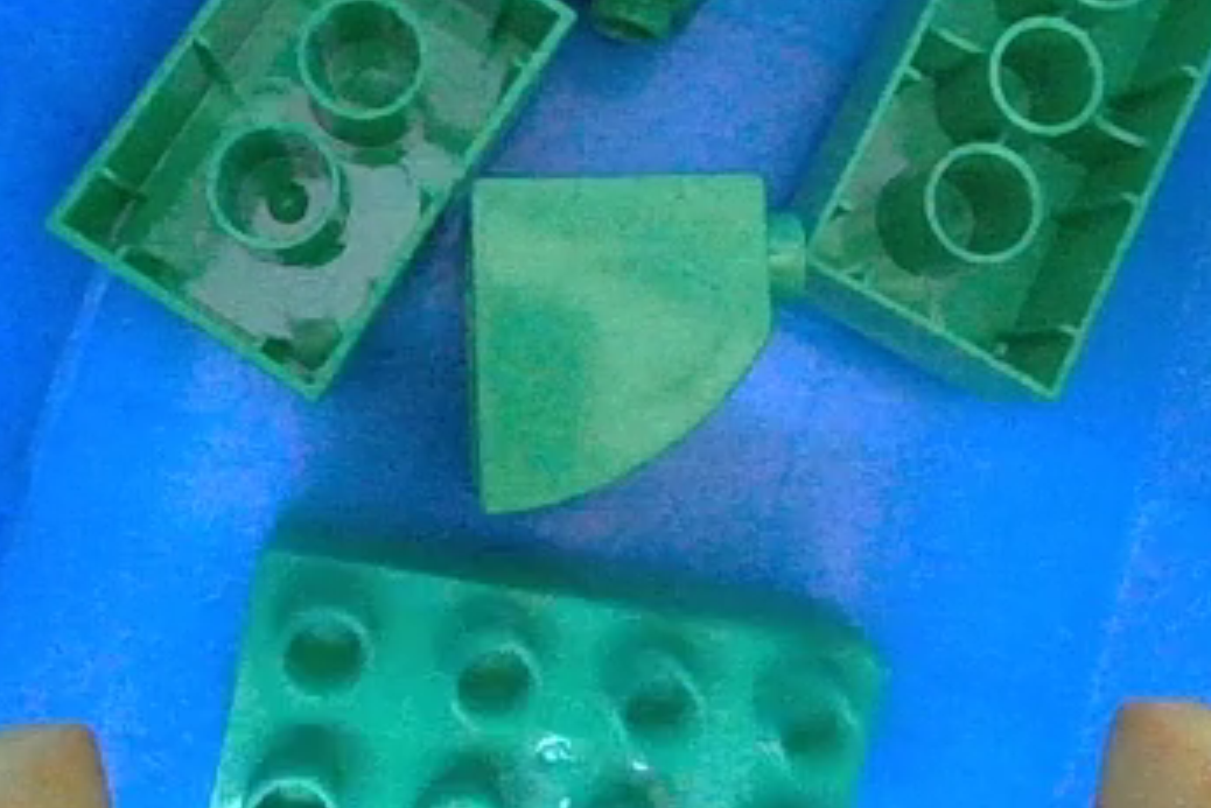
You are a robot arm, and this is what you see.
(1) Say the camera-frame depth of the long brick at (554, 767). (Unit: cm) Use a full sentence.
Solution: Looking through the camera, the long brick at (554, 767) is about 13.8cm away.
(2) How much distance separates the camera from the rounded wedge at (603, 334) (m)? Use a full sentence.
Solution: Along the camera's viewing axis, the rounded wedge at (603, 334) is 0.128m out.
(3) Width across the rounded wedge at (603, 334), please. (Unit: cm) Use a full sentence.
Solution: From the image, the width of the rounded wedge at (603, 334) is estimated at 2.8cm.
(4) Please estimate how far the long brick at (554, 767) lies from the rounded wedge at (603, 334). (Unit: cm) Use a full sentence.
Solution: The Euclidean distance from the long brick at (554, 767) to the rounded wedge at (603, 334) measures 4.6cm.
